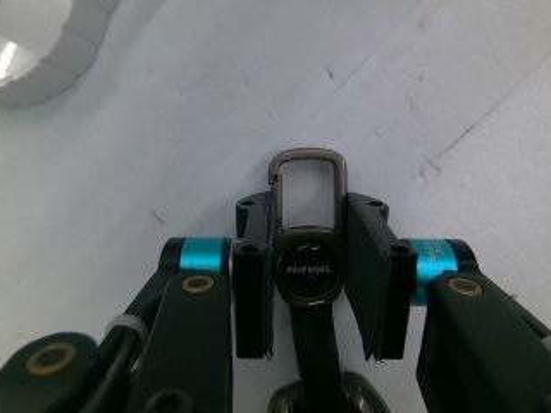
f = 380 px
Measured in 3D, the distance from the spot at pixel (x=11, y=116) to the spot at pixel (x=420, y=105) is 120mm.
The spot at pixel (x=11, y=116) lies at roughly 109mm from the camera.
The scene depth at the spot at pixel (x=64, y=166) is 111mm.
